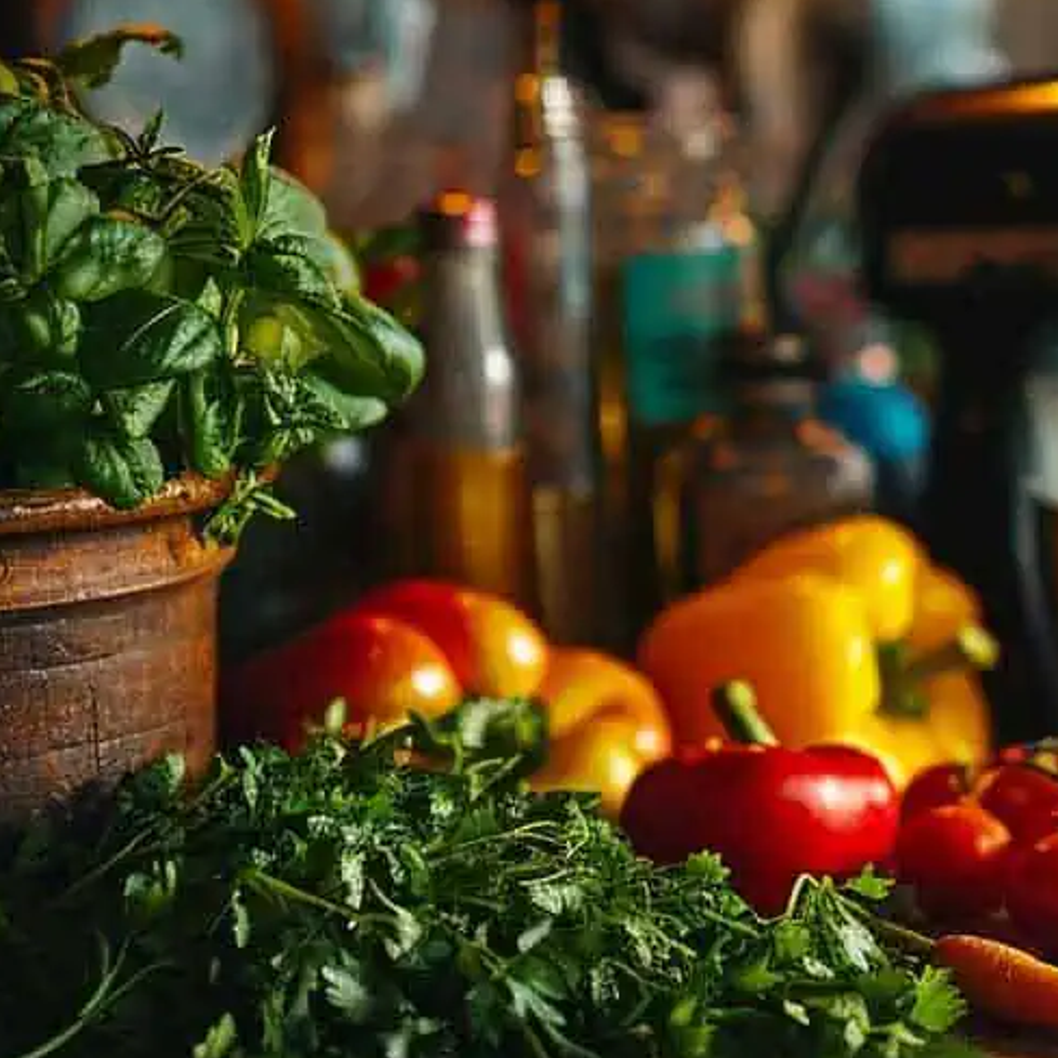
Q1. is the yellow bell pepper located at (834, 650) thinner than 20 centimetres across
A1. Yes.

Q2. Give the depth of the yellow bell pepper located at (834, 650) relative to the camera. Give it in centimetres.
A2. 149.8 centimetres.

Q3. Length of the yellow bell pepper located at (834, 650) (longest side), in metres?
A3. 0.138 metres.

